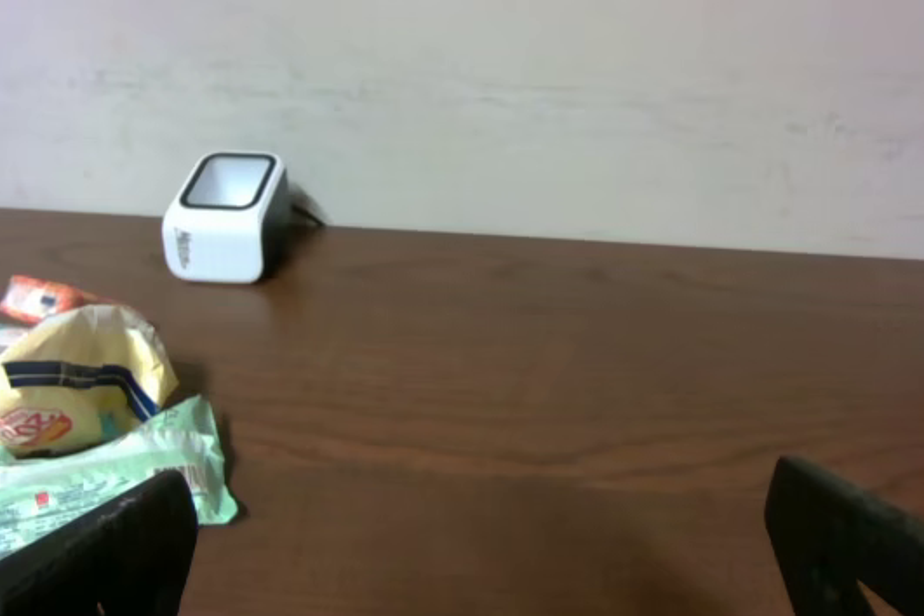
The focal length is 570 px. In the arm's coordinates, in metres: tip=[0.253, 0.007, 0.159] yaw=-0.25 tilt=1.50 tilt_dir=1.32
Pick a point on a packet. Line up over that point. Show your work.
Packet: pixel (26, 496)
Spot straight below the gripper: below the picture
Error right in the picture ≈ -0.202 m
Error up in the picture ≈ 0.115 m
Picture right, in the arm's axes = (cos(yaw), sin(yaw)) = (cos(-0.25), sin(-0.25)) = (0.969, -0.247)
Picture up, in the arm's axes = (-sin(yaw), cos(yaw)) = (0.247, 0.969)
Move = error right * picture right + error up * picture up = -0.202 * (0.969, -0.247) + 0.115 * (0.247, 0.969) = (-0.167, 0.161) m
Goal = tip + move = (0.253, 0.007) + (-0.167, 0.161) = (0.086, 0.168) m
Distance to move = sqrt((-0.167)^2 + 0.161^2) = 0.232 m
Lined up before the move (within 0.02 m)? 0.232 >= 0.02, so no
